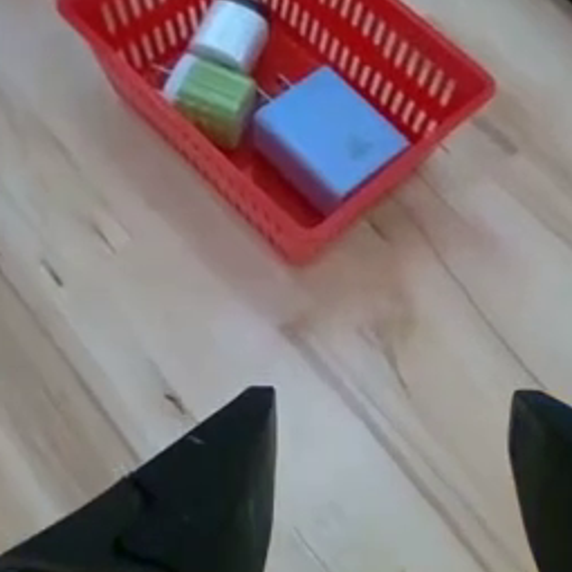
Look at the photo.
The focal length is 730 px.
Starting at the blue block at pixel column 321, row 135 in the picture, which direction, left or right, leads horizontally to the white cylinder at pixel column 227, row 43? Left
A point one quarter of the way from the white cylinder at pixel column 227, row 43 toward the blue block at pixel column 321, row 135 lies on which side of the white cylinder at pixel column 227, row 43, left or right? Right
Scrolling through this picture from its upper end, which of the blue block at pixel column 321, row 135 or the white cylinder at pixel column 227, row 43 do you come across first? The white cylinder
